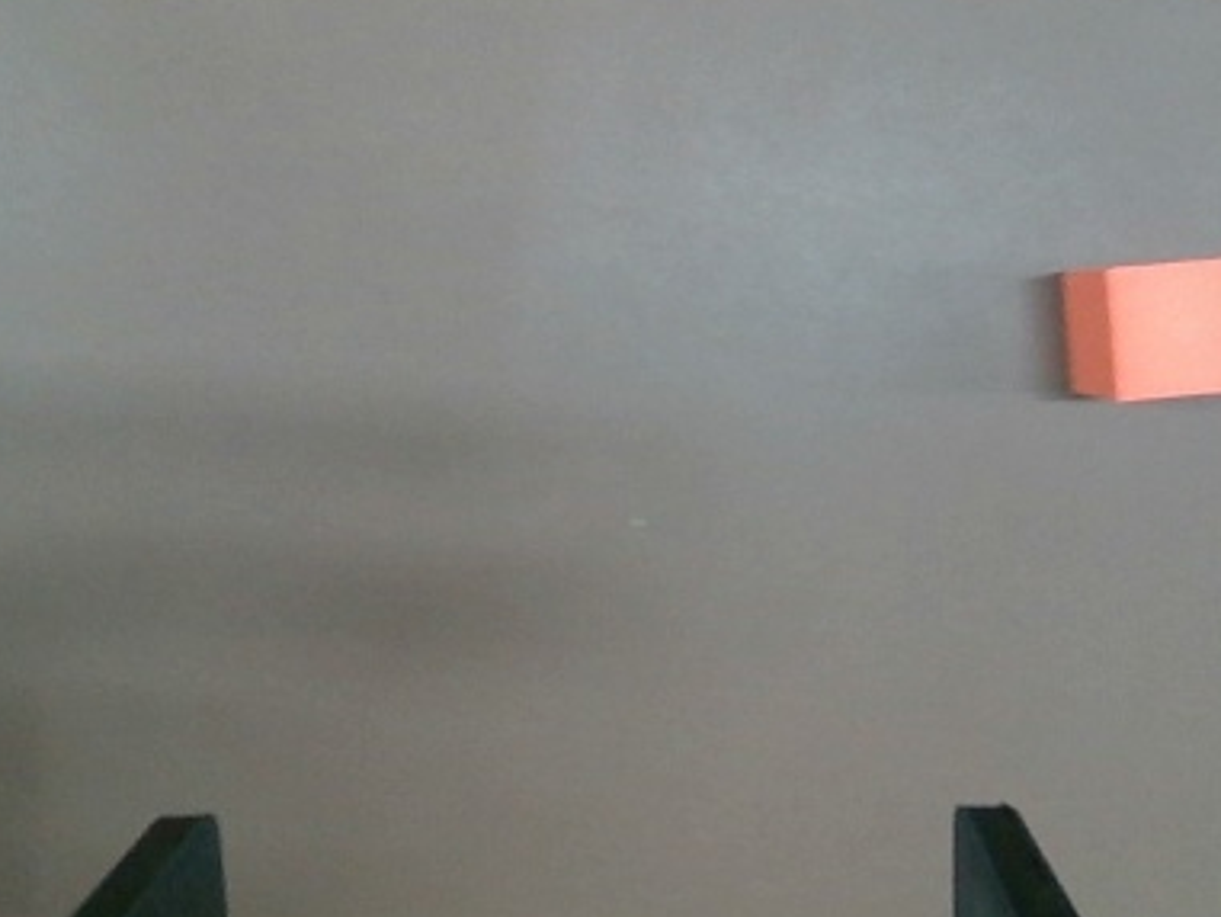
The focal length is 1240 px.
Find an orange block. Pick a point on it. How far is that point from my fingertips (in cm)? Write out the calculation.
Where the fingertips would meet: pixel (592, 819), depth ≈ 16.4 cm
Orange block: pixel (1155, 331), depth ≈ 54.1 cm
Ahead = object depth - fingertip depth = 54.1 - 16.4 = 37.7 cm
Right of the fingertips ≈ 22.1 cm
Down from the fingertips ≈ -7.5 cm
Distance = √(ahead² + right² + down²) = √(37.7² + 22.1² + (-7.5)²) = 44.3 cm
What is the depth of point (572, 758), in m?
0.602
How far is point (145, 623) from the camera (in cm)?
59.4
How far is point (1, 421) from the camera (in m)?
0.588
